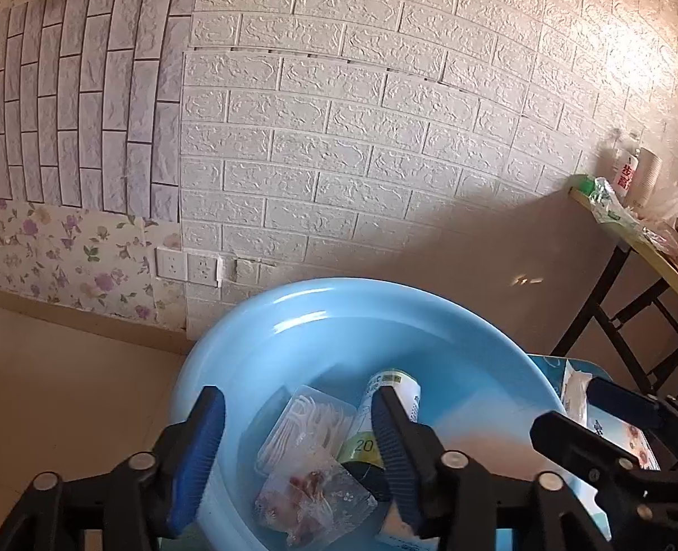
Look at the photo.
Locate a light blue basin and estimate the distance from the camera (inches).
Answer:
(243, 351), 8.3 inches
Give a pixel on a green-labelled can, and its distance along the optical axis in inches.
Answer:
(361, 444), 8.1 inches
